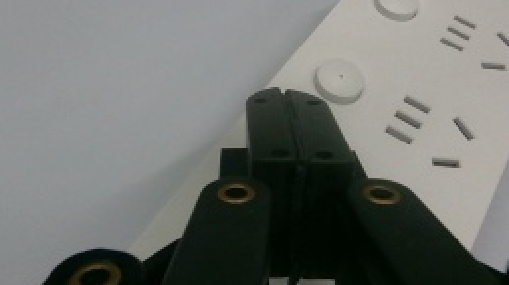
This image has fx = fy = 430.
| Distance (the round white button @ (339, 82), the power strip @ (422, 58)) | 0.03 meters |
